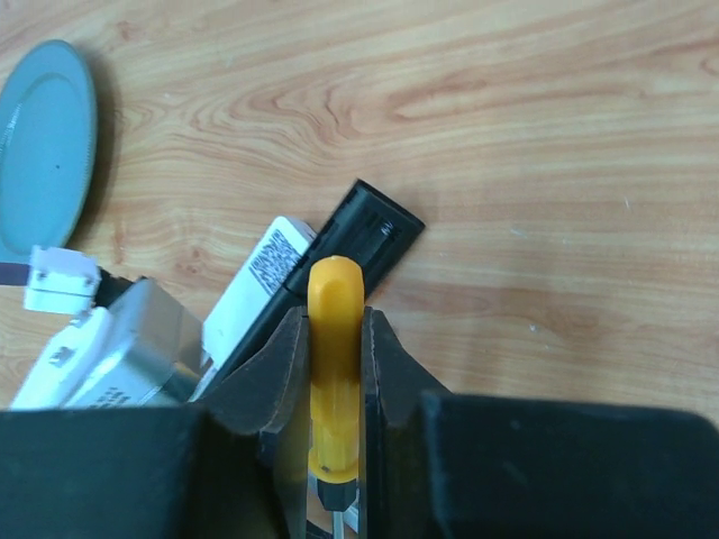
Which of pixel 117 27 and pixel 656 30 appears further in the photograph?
pixel 117 27

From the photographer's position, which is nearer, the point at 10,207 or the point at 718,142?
the point at 718,142

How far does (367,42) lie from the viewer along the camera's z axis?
0.26m

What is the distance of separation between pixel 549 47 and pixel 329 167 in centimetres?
11.7

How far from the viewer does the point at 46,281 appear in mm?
139

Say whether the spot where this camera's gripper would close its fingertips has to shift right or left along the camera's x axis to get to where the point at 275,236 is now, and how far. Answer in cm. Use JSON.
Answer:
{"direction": "left", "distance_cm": 2.9}

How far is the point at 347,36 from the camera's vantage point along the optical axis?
0.863ft

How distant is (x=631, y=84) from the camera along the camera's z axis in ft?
0.62

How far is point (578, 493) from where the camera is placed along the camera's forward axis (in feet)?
0.10

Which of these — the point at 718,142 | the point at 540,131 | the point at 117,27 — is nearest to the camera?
the point at 718,142

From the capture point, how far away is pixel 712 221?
6.78 inches

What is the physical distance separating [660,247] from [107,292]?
19.2 cm

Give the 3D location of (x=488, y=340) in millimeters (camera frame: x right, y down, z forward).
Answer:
(54, 30, 208)

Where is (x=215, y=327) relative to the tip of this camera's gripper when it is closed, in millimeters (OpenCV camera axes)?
(-67, 15, 117)

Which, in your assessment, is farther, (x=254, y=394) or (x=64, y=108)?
(x=64, y=108)

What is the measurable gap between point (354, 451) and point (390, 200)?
116mm

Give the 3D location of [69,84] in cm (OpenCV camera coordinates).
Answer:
(-25.2, -16.1, 40.1)

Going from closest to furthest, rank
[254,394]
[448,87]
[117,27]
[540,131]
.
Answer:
1. [254,394]
2. [540,131]
3. [448,87]
4. [117,27]

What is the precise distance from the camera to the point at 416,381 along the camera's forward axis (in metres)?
0.09

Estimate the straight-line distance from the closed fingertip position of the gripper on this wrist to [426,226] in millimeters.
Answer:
98

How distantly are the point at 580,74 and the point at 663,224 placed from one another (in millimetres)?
69

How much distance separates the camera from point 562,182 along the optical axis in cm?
19.9

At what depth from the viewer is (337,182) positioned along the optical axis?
10.12 inches

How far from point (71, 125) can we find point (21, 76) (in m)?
0.10

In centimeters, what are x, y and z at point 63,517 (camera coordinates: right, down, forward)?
(-1.9, 1.6, 3.0)

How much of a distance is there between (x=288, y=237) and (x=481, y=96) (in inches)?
4.45

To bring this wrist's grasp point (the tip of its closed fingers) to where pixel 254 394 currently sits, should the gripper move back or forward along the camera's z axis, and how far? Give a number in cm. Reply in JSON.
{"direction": "back", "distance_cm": 6.6}
